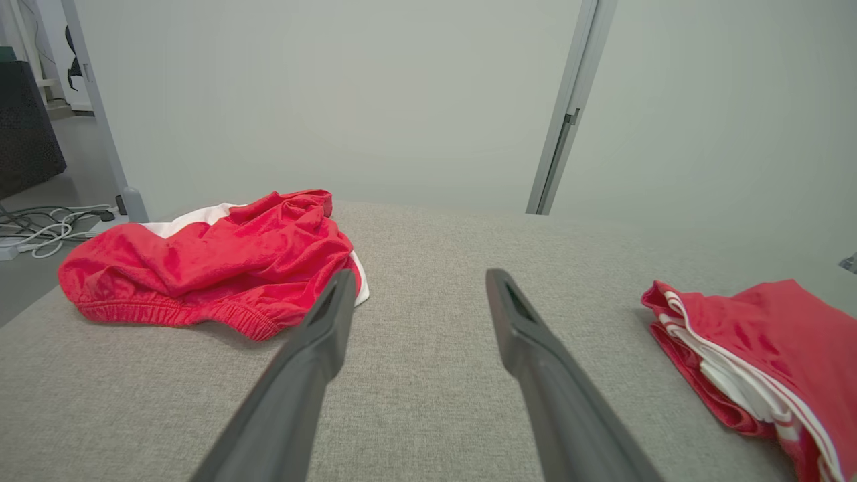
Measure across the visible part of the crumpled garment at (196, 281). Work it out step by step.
Real size ~ 21.1 cm
Edge pixels: (76, 307), (352, 248)
Size in the image = sqrt((352 - 76)**2 + (307 - 248)**2) = 282 px
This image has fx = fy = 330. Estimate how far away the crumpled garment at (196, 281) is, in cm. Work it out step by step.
Distance = focal length * real size / size in the image = 330 * 21.1 / 282 = 24.7 cm
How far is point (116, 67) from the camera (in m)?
0.644
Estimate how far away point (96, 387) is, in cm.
19.9
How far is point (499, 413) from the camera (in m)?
0.212
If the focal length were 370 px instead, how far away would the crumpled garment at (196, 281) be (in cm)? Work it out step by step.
Distance = focal length * real size / size in the image = 370 * 21.1 / 282 = 27.7 cm
